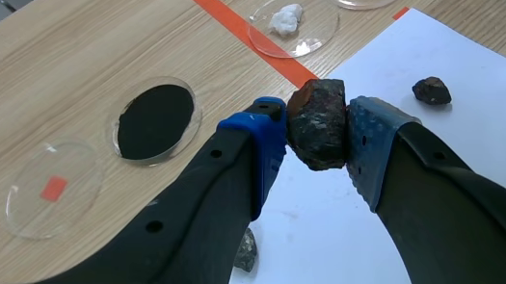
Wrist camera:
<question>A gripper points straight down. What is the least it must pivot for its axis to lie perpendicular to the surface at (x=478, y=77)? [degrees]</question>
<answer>1</answer>
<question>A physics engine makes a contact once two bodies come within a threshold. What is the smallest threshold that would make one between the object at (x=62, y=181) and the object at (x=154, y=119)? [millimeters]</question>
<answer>15</answer>
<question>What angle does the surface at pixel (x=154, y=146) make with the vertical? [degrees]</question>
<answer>88</answer>
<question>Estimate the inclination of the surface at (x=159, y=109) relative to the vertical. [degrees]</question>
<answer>87</answer>
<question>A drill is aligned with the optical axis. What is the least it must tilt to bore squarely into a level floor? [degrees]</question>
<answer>33</answer>
